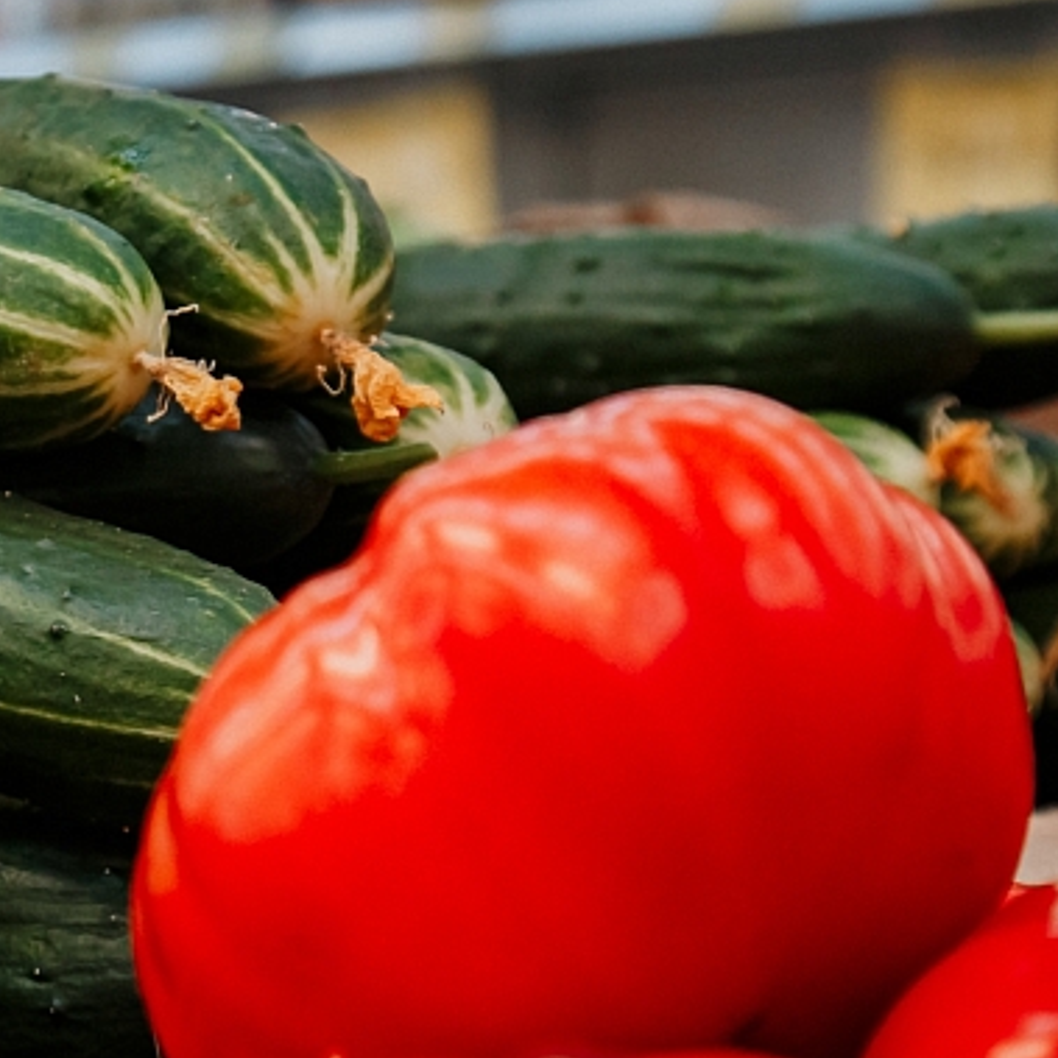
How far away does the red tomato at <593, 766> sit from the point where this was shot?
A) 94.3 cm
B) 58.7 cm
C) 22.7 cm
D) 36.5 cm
D
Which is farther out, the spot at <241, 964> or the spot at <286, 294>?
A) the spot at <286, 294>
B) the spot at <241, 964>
A
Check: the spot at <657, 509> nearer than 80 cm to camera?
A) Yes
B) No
A
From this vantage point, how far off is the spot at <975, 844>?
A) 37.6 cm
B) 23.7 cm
A
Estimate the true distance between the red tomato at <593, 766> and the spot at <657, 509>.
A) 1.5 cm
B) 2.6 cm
B
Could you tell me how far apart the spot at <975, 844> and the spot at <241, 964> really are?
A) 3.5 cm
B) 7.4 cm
B
